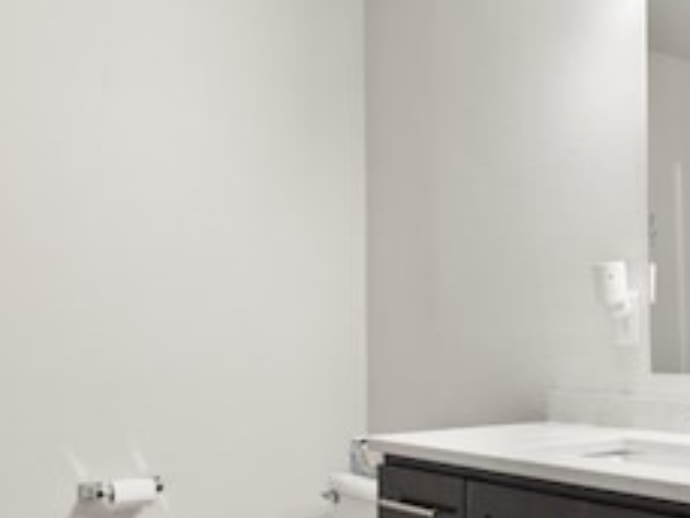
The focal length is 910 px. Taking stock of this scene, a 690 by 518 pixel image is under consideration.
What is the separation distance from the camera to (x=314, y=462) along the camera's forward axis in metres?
3.20

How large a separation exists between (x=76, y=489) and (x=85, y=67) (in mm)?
1224

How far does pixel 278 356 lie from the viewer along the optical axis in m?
3.16

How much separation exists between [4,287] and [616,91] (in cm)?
176

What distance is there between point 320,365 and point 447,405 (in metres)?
0.54

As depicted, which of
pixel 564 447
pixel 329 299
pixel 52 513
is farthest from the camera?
pixel 329 299

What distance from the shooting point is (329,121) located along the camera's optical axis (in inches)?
131

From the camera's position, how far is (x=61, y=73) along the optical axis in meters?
2.88

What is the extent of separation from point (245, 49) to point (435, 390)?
1274mm

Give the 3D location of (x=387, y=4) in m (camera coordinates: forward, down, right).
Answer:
(3.29, -0.88, 0.17)

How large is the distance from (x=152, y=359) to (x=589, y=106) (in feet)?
4.99

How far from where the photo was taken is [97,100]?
2927mm

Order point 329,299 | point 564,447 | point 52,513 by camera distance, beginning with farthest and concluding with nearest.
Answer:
point 329,299 → point 52,513 → point 564,447

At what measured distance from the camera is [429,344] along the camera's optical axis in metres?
2.99

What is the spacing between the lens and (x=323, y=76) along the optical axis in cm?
332

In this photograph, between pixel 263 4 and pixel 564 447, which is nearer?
pixel 564 447

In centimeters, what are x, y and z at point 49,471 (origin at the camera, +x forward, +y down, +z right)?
(278, 61, -81)

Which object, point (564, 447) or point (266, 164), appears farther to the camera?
point (266, 164)

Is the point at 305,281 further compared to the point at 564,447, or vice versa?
the point at 305,281

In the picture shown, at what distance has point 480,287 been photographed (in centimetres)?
277

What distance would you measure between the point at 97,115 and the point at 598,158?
4.86ft

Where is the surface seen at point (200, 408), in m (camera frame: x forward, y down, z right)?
(3.01, 0.48, -0.43)

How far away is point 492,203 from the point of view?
9.00ft
